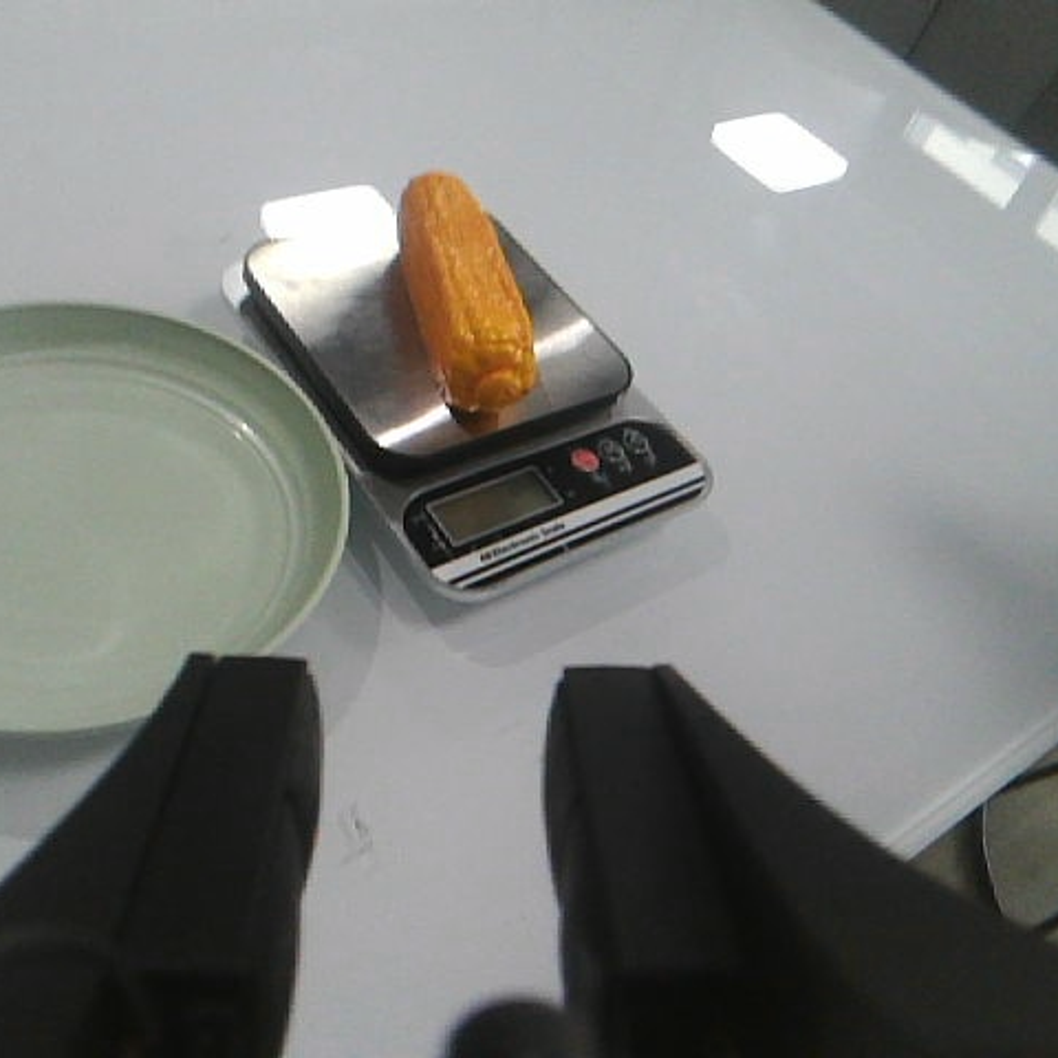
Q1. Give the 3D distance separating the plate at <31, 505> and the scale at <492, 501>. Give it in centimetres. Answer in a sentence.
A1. distance from the plate at <31, 505> to the scale at <492, 501> is roughly 17.4 cm

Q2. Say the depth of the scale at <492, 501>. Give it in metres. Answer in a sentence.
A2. The scale at <492, 501> lies at roughly 0.428 m from the camera.

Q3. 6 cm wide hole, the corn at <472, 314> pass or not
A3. Yes.

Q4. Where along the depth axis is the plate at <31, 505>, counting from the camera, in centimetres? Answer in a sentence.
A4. From where the picture was taken, the plate at <31, 505> is about 40.2 cm away.

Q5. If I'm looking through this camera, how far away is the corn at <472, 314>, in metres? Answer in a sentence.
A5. The distance from the camera to the corn at <472, 314> is 0.418 m.

